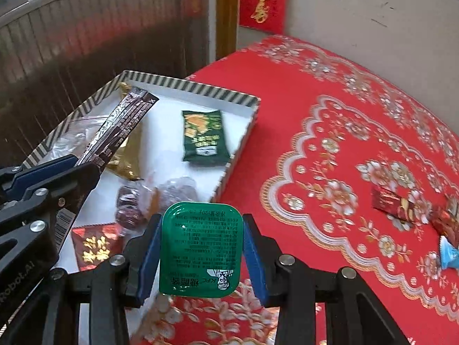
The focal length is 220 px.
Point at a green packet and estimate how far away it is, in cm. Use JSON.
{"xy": [204, 136], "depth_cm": 24.7}
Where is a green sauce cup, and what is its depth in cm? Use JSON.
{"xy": [201, 248], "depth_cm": 10.5}
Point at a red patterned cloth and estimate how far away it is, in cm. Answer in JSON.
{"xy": [361, 122], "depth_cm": 28.8}
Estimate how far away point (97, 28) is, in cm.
35.5
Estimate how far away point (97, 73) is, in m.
0.421
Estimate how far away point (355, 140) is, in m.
0.262
